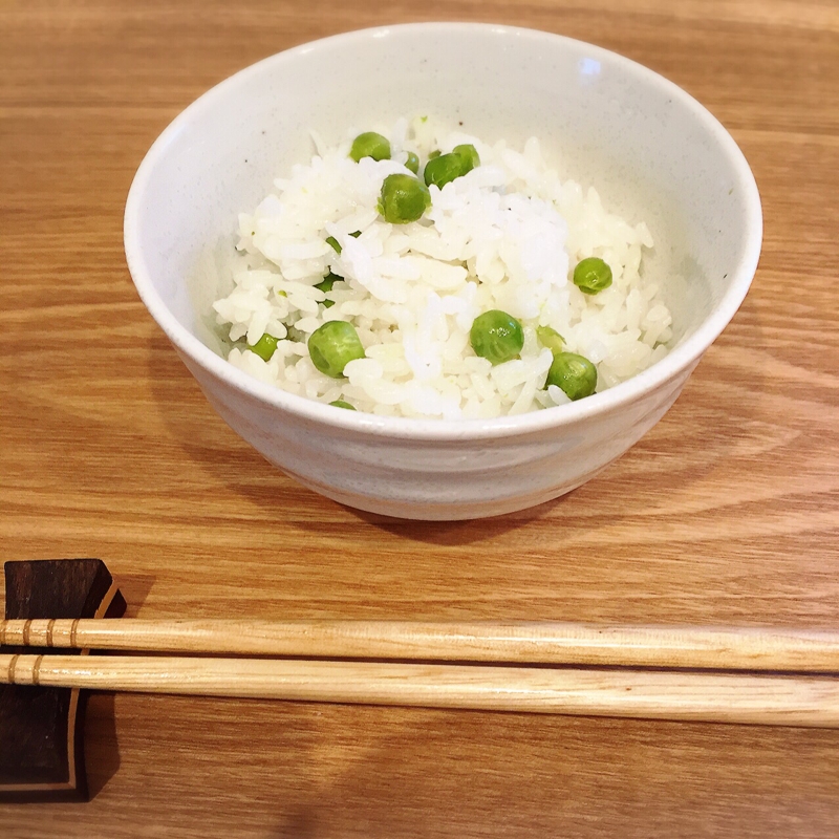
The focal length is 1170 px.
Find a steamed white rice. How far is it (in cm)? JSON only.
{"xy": [437, 281], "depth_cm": 21.5}
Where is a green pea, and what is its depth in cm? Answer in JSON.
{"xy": [335, 347], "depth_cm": 20.3}
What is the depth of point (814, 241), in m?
0.268
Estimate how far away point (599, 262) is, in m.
0.224
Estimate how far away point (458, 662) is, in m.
0.190
